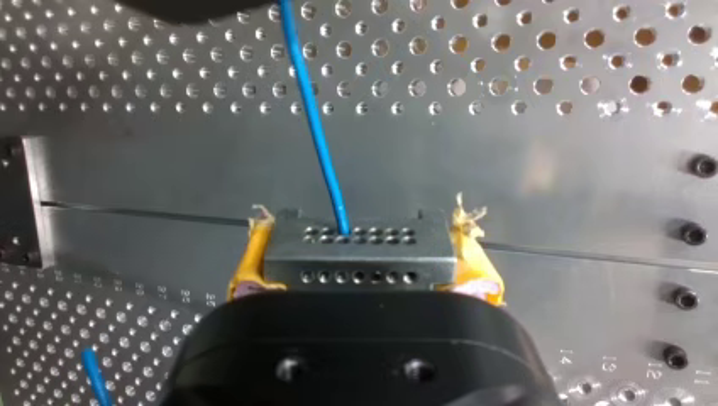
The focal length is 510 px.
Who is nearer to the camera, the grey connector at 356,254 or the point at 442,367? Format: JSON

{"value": "point at 442,367"}

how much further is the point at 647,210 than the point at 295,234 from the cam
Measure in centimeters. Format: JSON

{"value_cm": 11}

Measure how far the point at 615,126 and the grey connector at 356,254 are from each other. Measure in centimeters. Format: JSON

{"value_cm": 17}

